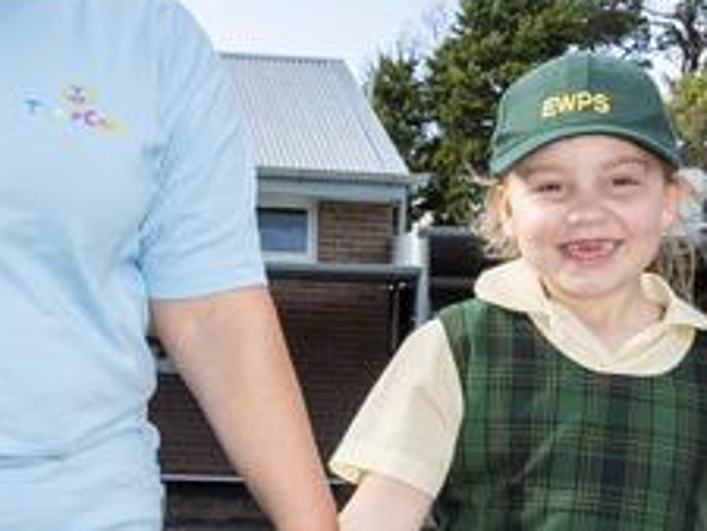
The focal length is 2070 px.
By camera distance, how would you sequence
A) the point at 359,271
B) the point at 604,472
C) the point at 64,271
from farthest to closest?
1. the point at 359,271
2. the point at 604,472
3. the point at 64,271

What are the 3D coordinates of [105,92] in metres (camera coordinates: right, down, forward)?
(-0.28, -0.20, 2.33)

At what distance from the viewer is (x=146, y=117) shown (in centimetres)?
239

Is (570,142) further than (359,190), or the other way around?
(359,190)

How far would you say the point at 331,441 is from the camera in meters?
20.6

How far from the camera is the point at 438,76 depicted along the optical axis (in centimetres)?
4708

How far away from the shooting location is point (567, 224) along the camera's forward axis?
2984 mm

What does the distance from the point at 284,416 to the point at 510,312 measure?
1.93 feet

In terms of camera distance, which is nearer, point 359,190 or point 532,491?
point 532,491

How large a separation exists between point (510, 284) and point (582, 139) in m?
0.23

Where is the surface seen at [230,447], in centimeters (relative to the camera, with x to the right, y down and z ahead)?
(-15, 22, 251)

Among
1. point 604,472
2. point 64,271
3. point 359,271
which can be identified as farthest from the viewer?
point 359,271

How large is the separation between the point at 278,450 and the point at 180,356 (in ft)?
0.66

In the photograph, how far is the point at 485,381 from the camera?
2.88 m

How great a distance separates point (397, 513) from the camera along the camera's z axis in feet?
9.28

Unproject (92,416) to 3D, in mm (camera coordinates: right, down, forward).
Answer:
(-286, 166, 2262)

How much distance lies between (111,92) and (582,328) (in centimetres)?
91

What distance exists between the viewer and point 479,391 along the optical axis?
287 centimetres

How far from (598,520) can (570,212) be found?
450 mm

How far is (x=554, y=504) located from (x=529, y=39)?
43.3 meters

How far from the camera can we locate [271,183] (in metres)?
20.5

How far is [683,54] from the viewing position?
5815 centimetres

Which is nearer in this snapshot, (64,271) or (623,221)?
(64,271)
